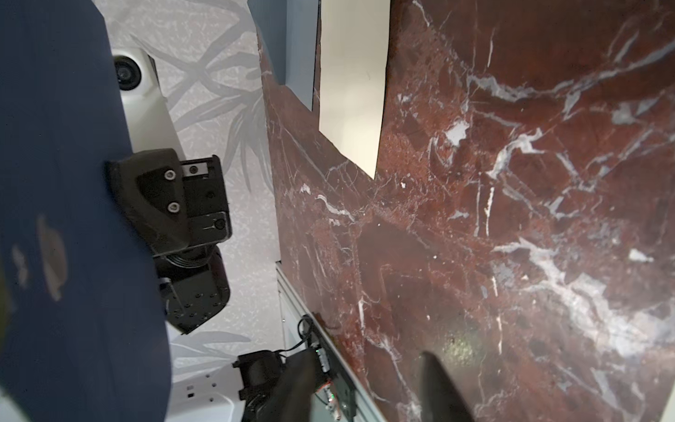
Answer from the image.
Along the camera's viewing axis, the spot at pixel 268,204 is 79 cm out.
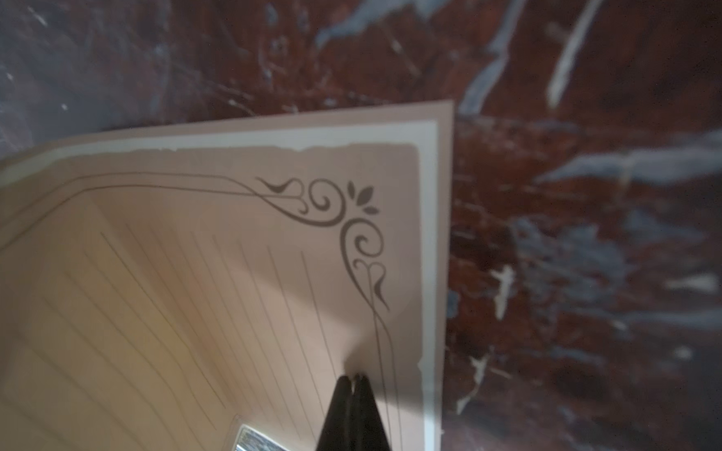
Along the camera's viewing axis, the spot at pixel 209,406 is 14 cm out.
